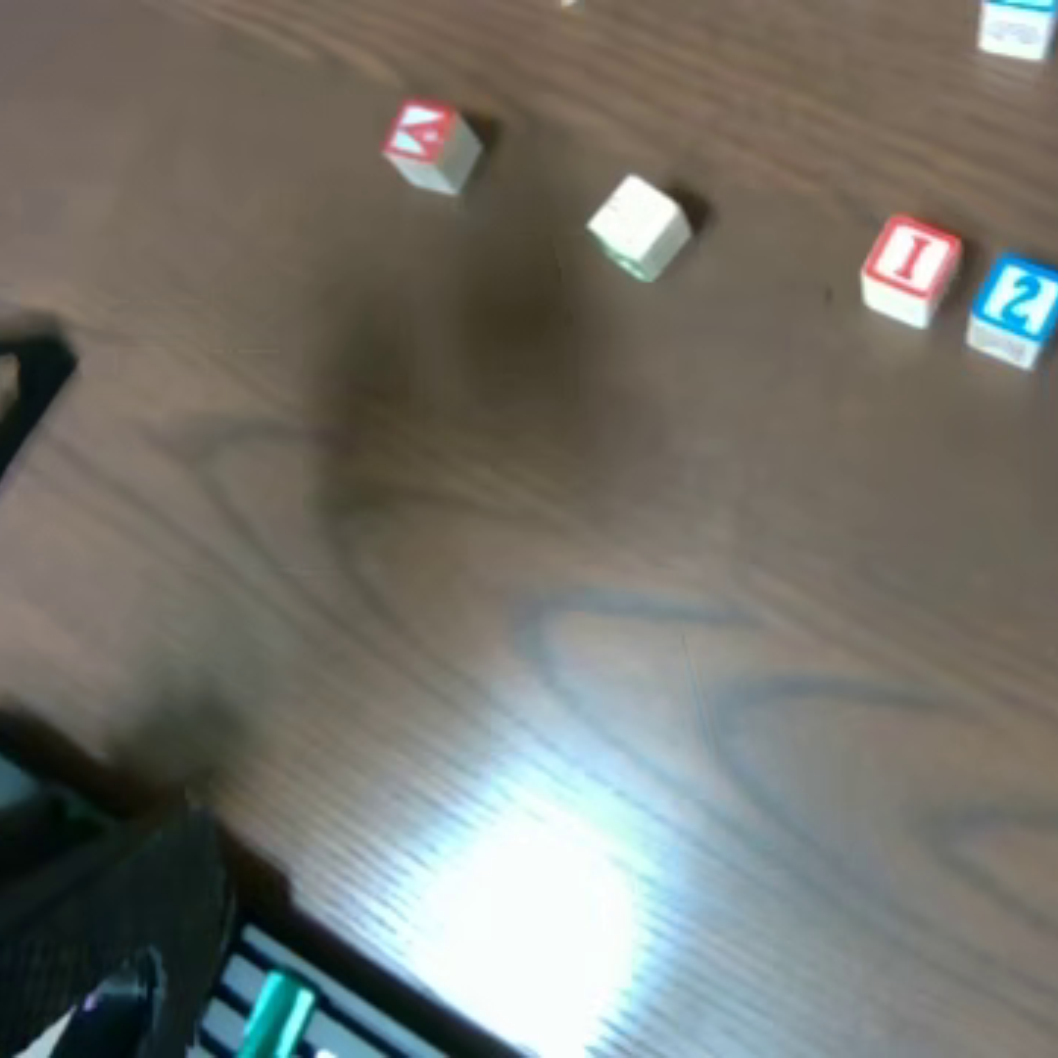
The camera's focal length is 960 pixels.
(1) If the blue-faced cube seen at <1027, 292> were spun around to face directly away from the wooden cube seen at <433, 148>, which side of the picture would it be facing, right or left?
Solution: right
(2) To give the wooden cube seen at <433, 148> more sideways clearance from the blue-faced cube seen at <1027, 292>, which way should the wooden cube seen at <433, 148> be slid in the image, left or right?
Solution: left
